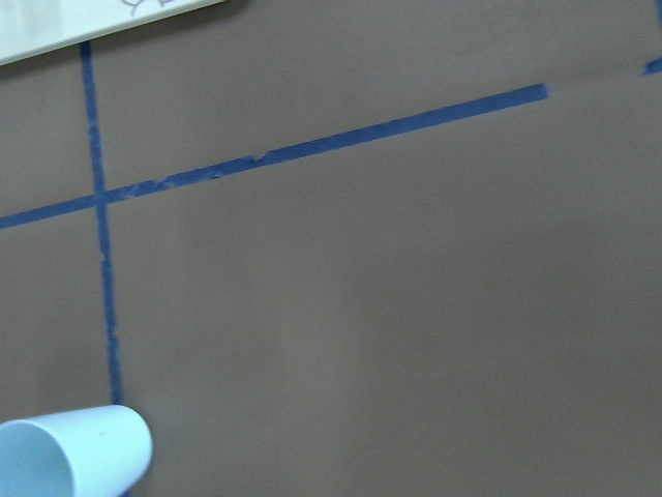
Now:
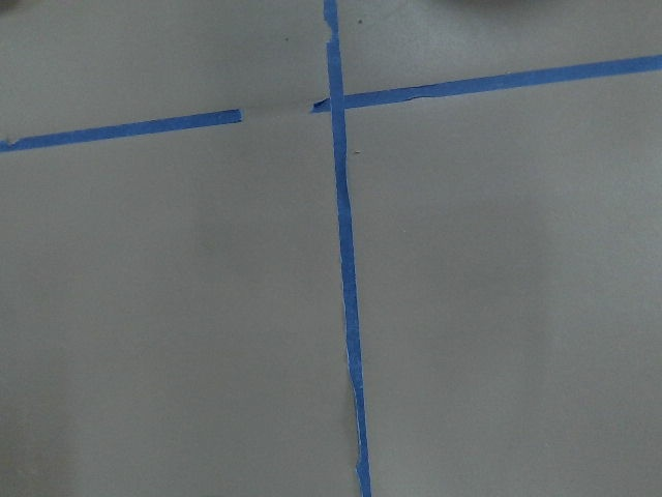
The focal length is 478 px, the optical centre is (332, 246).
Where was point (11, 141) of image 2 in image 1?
[257, 156]
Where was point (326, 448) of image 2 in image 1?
out of view
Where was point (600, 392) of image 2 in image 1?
out of view
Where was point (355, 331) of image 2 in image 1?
out of view
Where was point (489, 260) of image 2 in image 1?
out of view
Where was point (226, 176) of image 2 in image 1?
[536, 165]
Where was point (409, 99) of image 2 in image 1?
out of view
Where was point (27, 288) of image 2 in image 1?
[294, 322]
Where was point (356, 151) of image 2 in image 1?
out of view
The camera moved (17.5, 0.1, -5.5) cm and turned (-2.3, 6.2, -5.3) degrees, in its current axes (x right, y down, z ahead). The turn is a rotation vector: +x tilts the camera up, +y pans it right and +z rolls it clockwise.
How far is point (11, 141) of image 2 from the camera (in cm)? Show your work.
Match in image 1: (257, 156)
Lens distortion: small
Without the rotation = (257, 156) rotated by (2.3, -6.2, 5.3) degrees = (212, 125)
Shift in x = 212 - 11 = 201 px
Pixels from centre = 212 - 332 = -120 px
Depth = (focal length * move right - pixels from centre * move ahead) / shift = (478 * 17.5 - (-120) * (-5.5)) / 201 = (8365 - 660) / 201 = 7705 / 201 = 38.3 cm
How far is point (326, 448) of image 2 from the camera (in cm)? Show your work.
Match in image 1: out of view, so can't triangulate
Depth by eye ~ 33.4 cm
